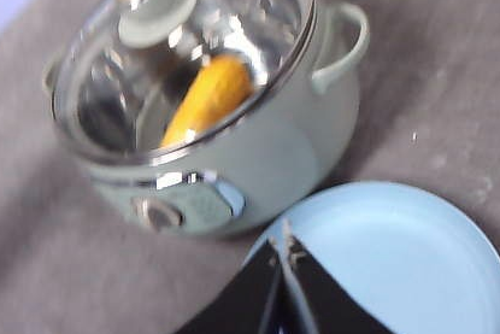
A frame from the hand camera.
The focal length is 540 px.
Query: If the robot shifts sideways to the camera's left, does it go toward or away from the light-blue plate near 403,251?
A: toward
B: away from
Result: B
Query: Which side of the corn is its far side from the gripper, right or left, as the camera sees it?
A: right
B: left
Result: B
